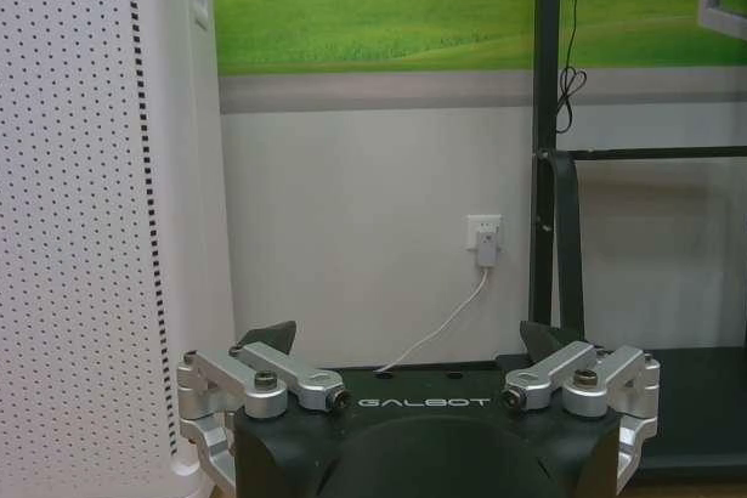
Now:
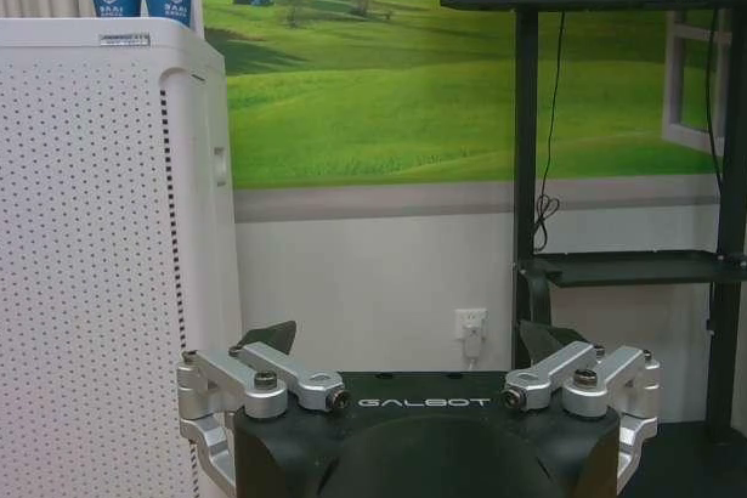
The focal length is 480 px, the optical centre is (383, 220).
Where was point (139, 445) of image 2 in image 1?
[95, 303]
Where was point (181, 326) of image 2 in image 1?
[146, 156]
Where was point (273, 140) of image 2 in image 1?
[265, 19]
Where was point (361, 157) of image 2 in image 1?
[363, 40]
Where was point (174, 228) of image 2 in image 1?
[137, 34]
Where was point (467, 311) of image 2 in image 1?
[480, 218]
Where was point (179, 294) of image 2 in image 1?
[143, 117]
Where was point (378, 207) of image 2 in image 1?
[381, 97]
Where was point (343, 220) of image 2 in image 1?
[342, 112]
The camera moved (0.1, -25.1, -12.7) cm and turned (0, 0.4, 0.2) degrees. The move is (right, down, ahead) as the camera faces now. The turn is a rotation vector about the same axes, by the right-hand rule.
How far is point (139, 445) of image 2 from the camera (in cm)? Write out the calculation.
In image 1: (95, 303)
Lens distortion: small
Corrected for the turn = (95, 303) rotated by (0, -0.4, -0.2) degrees = (91, 304)
Shift in y = 304 - 445 = -141 px
Pixels from centre = 304 - 220 = 84 px
Depth = (focal length × move down - pixels from centre × move ahead) / shift = (480 × (-25.1) - 84 × (-12.7)) / (-141) = (-12048 - (-1066.8)) / (-141) = -10981.2 / (-141) = 77.9 cm
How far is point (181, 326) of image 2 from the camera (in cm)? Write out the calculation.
In image 1: (146, 156)
Lens distortion: small
Corrected for the turn = (146, 156) rotated by (0, -0.4, -0.2) degrees = (142, 157)
Shift in y = 157 - 326 = -169 px
Pixels from centre = 157 - 220 = -63 px
Depth = (focal length × move down - pixels from centre × move ahead) / shift = (480 × (-25.1) - (-63) × (-12.7)) / (-169) = (-12048 - 800.1) / (-169) = -12848.1 / (-169) = 76.0 cm
